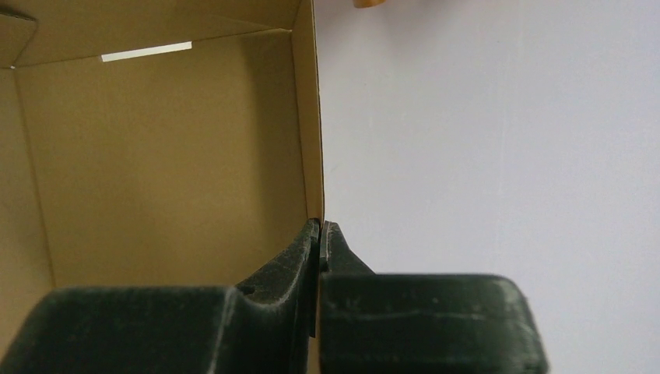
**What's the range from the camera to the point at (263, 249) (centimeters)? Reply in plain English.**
The distance between the lens and the point at (263, 249) is 20.7 cm.

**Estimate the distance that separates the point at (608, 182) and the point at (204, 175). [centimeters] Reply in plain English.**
Straight-line distance, the point at (608, 182) to the point at (204, 175): 47.1 cm.

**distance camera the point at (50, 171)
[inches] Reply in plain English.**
The camera sees the point at (50, 171) at a depth of 7.8 in.

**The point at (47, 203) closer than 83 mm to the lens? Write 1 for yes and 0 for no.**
0

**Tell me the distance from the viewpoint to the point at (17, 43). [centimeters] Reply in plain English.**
The camera is separated from the point at (17, 43) by 18.0 cm.

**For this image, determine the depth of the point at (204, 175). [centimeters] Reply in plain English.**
The camera sees the point at (204, 175) at a depth of 20.1 cm.

